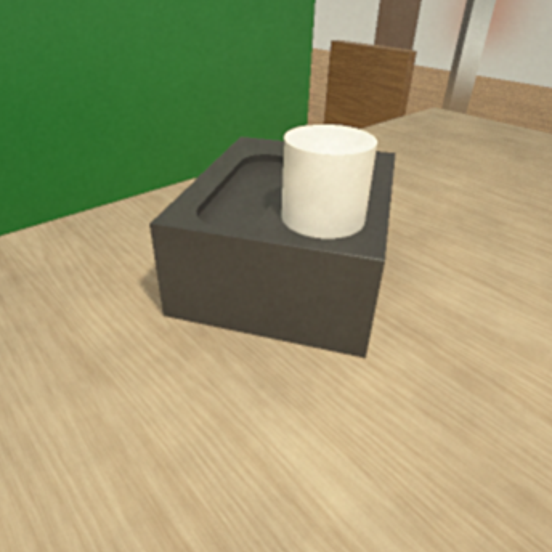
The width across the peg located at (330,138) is 5.0 cm.
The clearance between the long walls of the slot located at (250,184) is 4.3 cm.
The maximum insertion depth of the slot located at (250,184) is 0.6 cm.
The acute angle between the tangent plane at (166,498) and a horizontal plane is 0 degrees.
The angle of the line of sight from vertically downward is 54 degrees.
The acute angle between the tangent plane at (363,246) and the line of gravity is 90 degrees.
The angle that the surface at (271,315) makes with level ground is 90 degrees.
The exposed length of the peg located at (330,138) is 4.9 cm.
